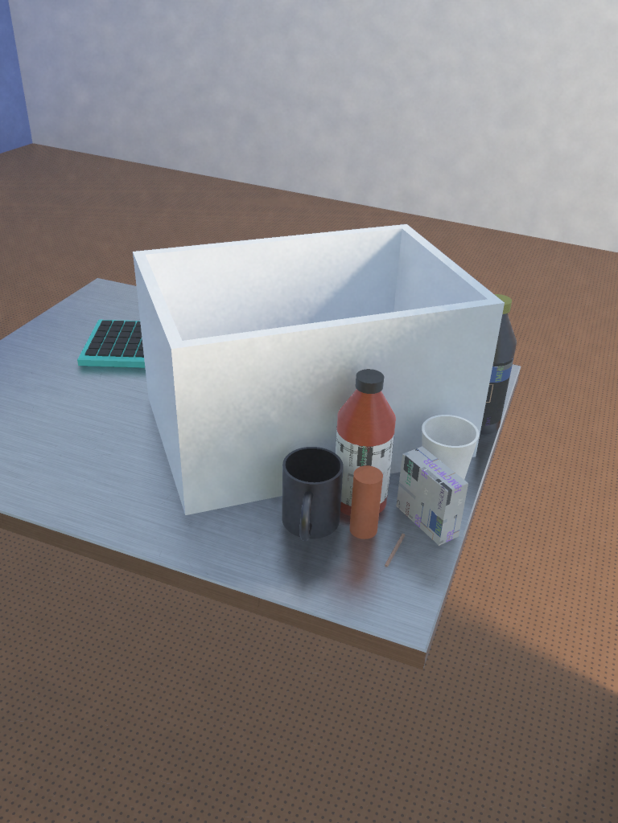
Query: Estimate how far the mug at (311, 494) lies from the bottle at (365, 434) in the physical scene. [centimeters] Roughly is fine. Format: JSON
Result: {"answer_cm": 9}
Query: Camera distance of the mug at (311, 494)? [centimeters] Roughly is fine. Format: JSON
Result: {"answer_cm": 81}
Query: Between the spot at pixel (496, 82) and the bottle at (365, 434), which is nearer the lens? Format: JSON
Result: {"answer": "bottle at (365, 434)"}
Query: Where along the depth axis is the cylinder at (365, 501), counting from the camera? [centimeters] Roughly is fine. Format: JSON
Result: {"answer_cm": 83}
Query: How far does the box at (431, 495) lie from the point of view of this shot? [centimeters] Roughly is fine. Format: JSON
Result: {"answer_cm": 83}
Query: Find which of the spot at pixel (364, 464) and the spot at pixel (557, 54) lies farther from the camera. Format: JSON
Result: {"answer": "spot at pixel (557, 54)"}
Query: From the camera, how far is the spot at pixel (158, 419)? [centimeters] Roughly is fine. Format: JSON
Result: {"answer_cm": 100}
